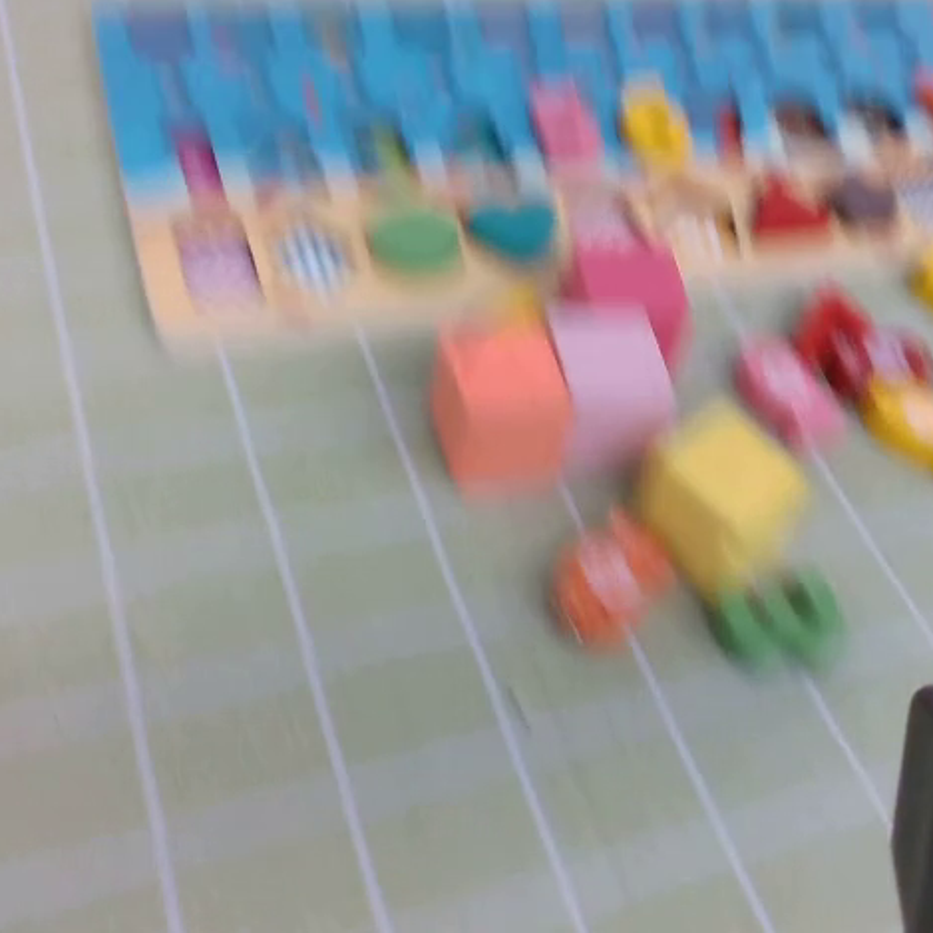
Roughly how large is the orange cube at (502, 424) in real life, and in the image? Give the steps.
Actual size ≈ 5.2 cm
Endpoints: (502, 323), (502, 486)
Size in the image = 486 - 323 = 163 px
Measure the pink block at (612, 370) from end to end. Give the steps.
Actual size ≈ 5.1 cm
Endpoints: (605, 306), (624, 462)
Size in the image = √((624 - 605)² + (462 - 306)²) = 157 px
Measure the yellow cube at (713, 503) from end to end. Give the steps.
Actual size ≈ 4.6 cm
Endpoints: (665, 541), (783, 450)
Size in the image = √((783 - 665)² + (541 - 450)²) = 149 px
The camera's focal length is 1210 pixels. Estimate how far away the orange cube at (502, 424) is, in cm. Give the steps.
Distance from the camera = focal length · actual size / size in the image = 1210 · 5.2 / 163 = 38.6 cm
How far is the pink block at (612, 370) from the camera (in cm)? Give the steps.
Distance from the camera = focal length · actual size / size in the image = 1210 · 5.1 / 157 = 39.3 cm
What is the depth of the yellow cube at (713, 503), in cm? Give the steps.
Distance from the camera = focal length · actual size / size in the image = 1210 · 4.6 / 149 = 37.4 cm
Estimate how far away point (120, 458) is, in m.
0.36
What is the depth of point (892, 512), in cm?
40.9
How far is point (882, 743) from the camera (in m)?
0.35
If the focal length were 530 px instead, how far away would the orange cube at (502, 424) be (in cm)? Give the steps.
Distance from the camera = focal length · actual size / size in the image = 530 · 5.2 / 163 = 16.9 cm
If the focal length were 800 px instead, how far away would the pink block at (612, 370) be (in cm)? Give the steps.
Distance from the camera = focal length · actual size / size in the image = 800 · 5.1 / 157 = 26.0 cm
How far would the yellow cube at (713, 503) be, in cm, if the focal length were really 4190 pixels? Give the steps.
Distance from the camera = focal length · actual size / size in the image = 4190 · 4.6 / 149 = 129.4 cm
